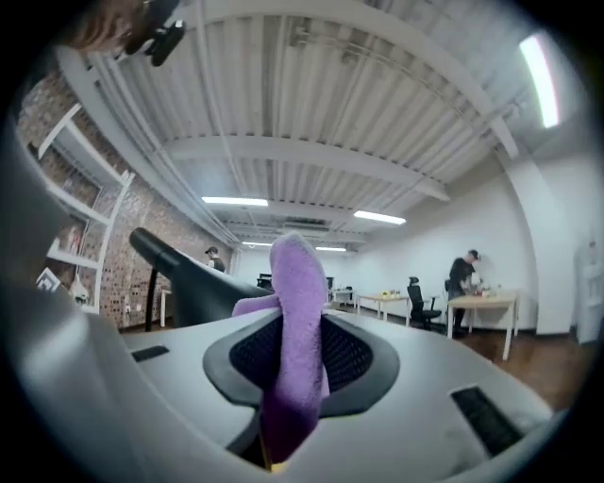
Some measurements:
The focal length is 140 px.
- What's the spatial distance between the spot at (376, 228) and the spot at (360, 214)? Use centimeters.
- 222.9 centimeters
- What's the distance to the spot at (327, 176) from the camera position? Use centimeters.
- 243.8 centimeters
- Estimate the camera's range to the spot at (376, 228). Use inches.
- 166.9 inches
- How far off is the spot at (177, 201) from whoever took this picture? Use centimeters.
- 231.9 centimeters
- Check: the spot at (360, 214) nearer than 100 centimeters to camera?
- no
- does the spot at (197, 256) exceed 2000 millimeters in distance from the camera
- yes
